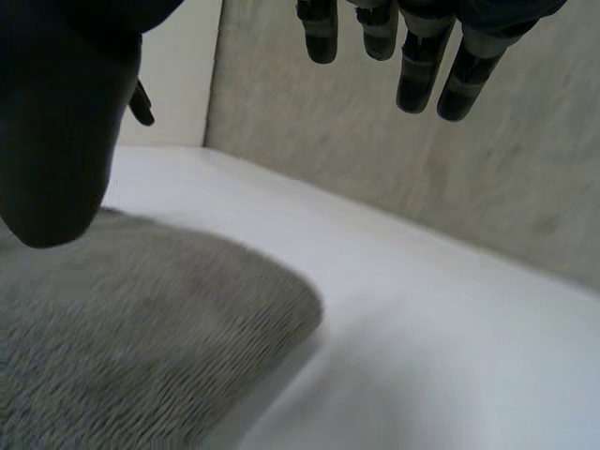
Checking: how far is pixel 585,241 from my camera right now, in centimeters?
~52.4 centimeters

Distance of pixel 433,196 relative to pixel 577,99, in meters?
~0.239 meters

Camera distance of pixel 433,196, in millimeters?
~645 millimeters

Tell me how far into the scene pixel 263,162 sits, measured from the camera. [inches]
~34.2 inches

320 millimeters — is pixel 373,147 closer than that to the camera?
No

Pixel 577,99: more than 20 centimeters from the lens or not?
Yes

